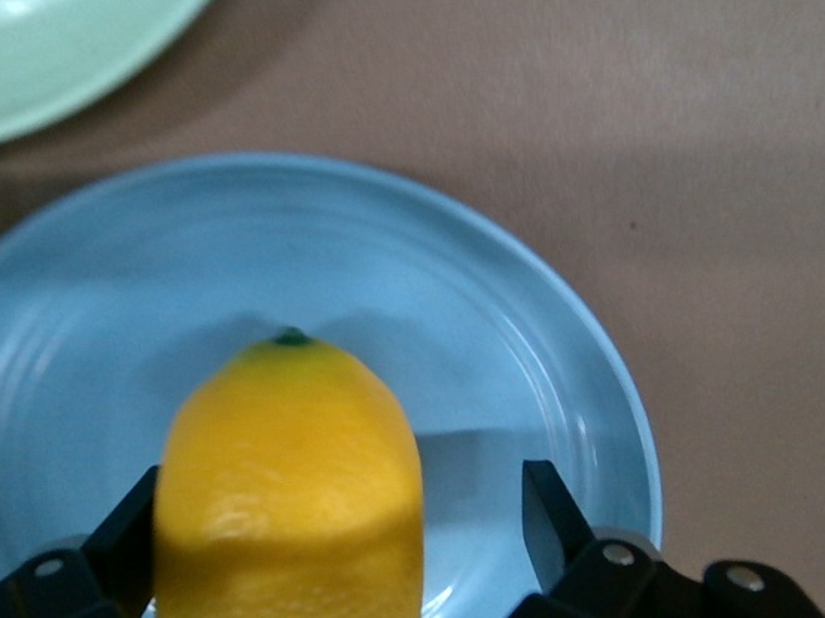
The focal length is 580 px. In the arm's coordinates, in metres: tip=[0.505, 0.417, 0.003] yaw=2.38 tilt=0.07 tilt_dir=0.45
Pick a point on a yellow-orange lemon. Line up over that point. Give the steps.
Yellow-orange lemon: pixel (291, 484)
Spot straight below the gripper: (355, 453)
Gap right in the image ≈ -0.007 m
Gap up in the image ≈ 0.026 m, ignoring height (the point only appears below the landing spot because of the viewpoint)
Image right, in the arm's axes = (cos(yaw), sin(yaw)) = (cos(2.38), sin(2.38)) = (-0.724, 0.690)
Image up, in the arm's axes = (-sin(yaw), cos(yaw)) = (-0.690, -0.724)
Move = gap right · image right + gap up · image up = -0.007 · (-0.724, 0.690) + 0.026 · (-0.690, -0.724) = (-0.013, -0.024) m
Target = tip + move = (0.505, 0.417) + (-0.013, -0.024) = (0.492, 0.393) m
Length of the move = √((-0.013)² + (-0.024)²) = 0.027 m
Already lined up (within 0.02 m)? 0.027 ≥ 0.02, so no
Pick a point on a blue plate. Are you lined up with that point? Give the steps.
Blue plate: pixel (432, 276)
Spot straight below the gripper: (355, 453)
Gap right in the image ≈ 0.023 m
Gap up in the image ≈ 0.056 m
Image right, in the arm's axes = (cos(yaw), sin(yaw)) = (cos(2.38), sin(2.38)) = (-0.724, 0.690)
Image up, in the arm's axes = (-sin(yaw), cos(yaw)) = (-0.690, -0.724)
Move = gap right · image right + gap up · image up = 0.023 · (-0.724, 0.690) + 0.056 · (-0.690, -0.724) = (-0.055, -0.025) m
Target = tip + move = (0.505, 0.417) + (-0.055, -0.025) = (0.450, 0.392) m
Length of the move = √((-0.055)² + (-0.025)²) = 0.060 m
Lined up (within 0.02 m)? 0.060 ≥ 0.02, so no
